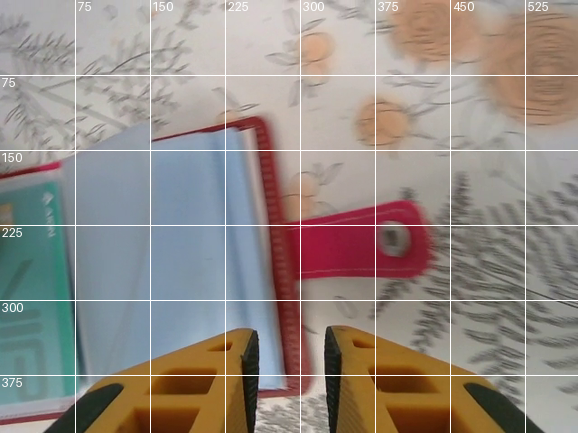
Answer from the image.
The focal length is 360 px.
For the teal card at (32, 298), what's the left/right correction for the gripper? I'd say 105 mm to the left.
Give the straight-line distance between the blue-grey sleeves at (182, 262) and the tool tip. About 59 mm.
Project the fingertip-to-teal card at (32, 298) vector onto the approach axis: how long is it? I'd say 44 mm.
